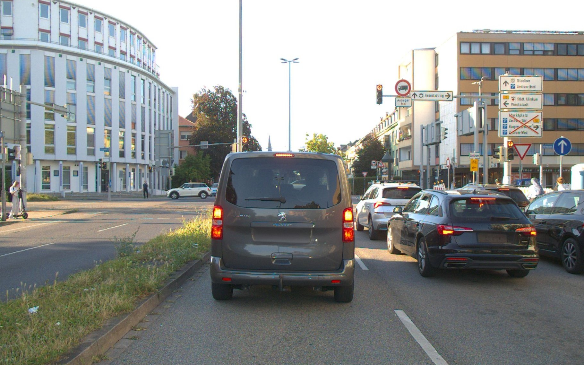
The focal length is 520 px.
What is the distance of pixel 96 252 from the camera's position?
1153 centimetres

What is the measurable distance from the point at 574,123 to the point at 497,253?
64.9m

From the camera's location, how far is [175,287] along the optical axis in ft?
24.3

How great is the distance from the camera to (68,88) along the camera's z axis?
197 ft

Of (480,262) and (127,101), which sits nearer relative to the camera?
(480,262)

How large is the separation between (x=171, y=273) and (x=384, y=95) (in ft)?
56.0

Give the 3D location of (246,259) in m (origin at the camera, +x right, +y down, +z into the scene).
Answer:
(-0.55, 0.88, 6.26)

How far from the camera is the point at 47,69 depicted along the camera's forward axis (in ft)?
192

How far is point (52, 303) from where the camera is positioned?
562 cm

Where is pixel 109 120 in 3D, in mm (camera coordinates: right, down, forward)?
(-22467, -7290, 64446)

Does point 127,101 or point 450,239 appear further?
point 127,101

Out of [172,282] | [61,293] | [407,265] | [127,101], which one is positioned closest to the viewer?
[61,293]

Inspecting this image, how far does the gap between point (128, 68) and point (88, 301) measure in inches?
2589

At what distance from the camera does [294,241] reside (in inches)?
245

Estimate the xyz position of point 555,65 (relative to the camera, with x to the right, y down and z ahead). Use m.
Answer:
(31.10, -13.13, 60.51)

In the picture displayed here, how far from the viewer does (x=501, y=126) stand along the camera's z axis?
75.2 feet

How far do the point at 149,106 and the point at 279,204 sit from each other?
230ft

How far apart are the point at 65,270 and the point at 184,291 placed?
115 inches

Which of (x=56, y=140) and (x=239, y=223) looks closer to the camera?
(x=239, y=223)

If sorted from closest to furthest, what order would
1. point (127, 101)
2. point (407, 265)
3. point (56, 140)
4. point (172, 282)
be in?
point (172, 282) → point (407, 265) → point (56, 140) → point (127, 101)

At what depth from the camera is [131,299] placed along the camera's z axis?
6003 millimetres

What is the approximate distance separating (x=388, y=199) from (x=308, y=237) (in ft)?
26.3

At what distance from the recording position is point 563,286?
7.94 metres
